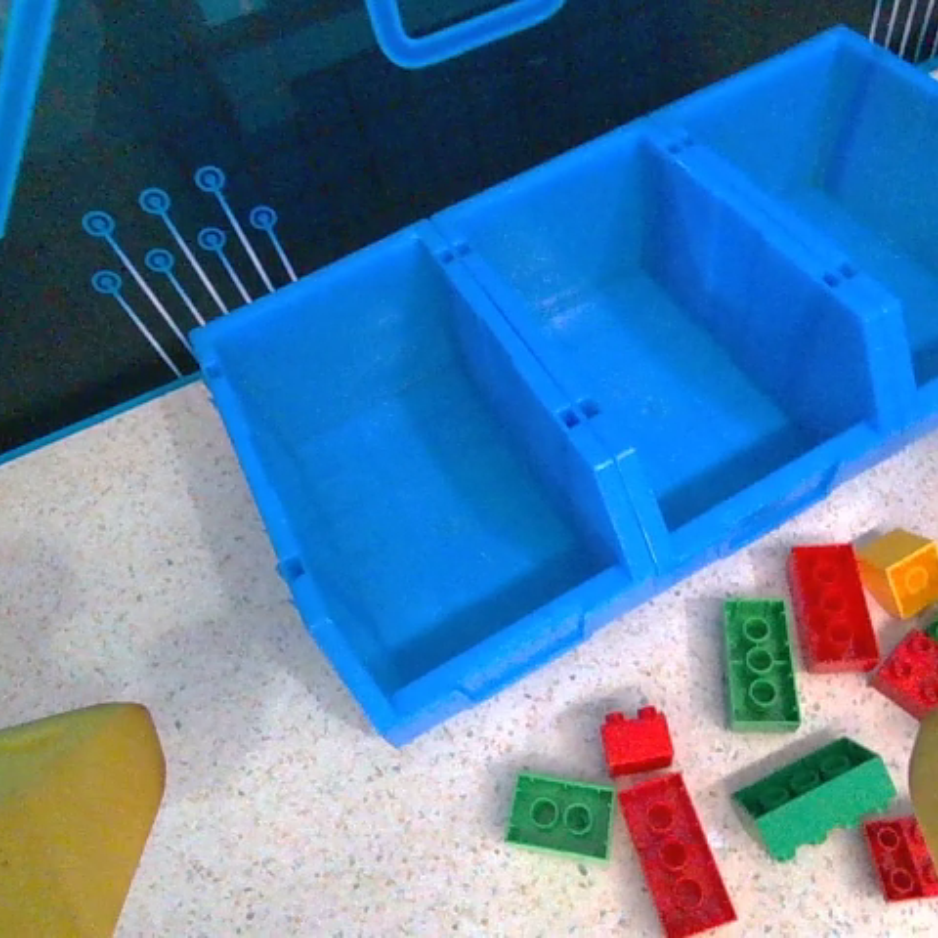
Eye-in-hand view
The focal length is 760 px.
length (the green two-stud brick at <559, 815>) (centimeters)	4.7
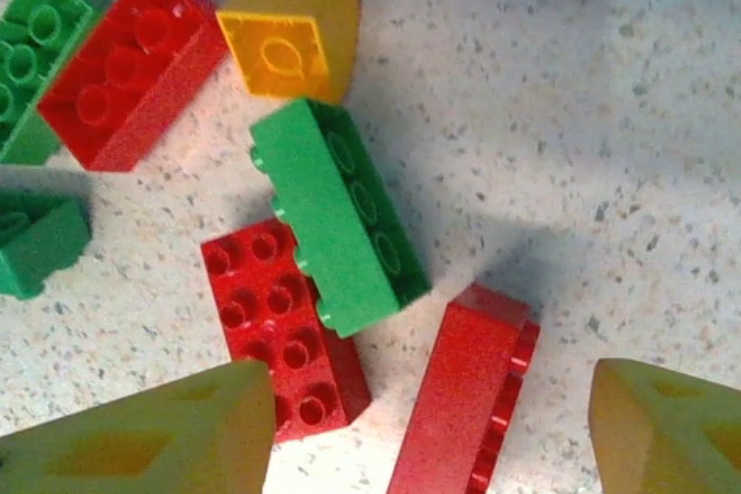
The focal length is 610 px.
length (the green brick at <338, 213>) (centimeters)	6.2
